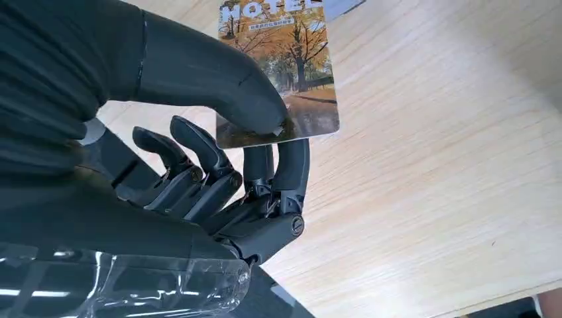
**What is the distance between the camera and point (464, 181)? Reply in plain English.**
Estimated at 28.4 cm.

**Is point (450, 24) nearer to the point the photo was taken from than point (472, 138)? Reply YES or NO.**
YES.

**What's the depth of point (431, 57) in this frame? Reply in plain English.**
Close to 22.3 cm.

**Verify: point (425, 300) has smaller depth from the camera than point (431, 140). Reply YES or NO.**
NO.

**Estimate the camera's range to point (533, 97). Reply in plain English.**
Maybe 23.4 cm.

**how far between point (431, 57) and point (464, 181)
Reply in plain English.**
Approximately 13.6 cm.

